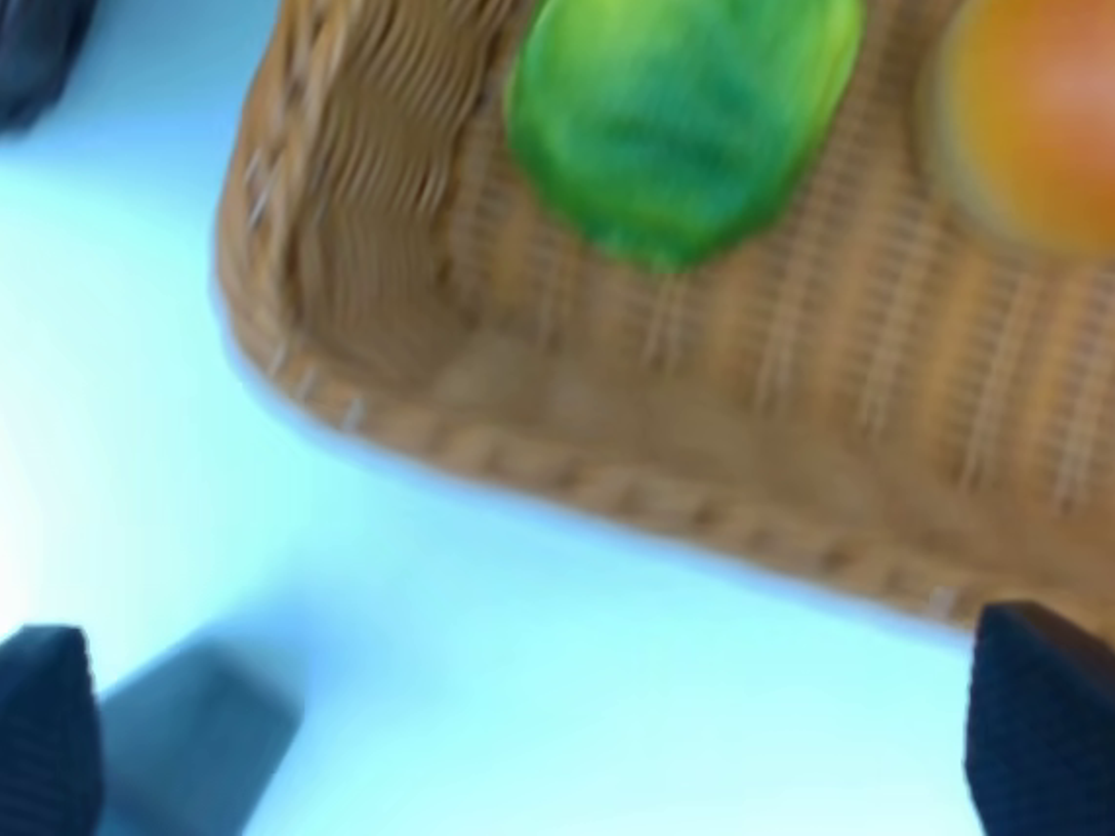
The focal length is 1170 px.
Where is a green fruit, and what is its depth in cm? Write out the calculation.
Location: (680, 75)
Edges: (537, 5), (829, 122)
Size in the image = √((829 - 537)² + (122 - 5)²) = 315 px
Actual size ≈ 6.1 cm
Depth = focal length · actual size / size in the image = 1170 · 6.1 / 315 = 22.7 cm
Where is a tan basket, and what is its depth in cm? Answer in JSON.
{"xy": [867, 407], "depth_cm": 26.8}
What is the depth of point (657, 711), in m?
0.278
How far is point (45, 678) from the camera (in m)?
0.108
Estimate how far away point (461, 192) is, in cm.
26.8
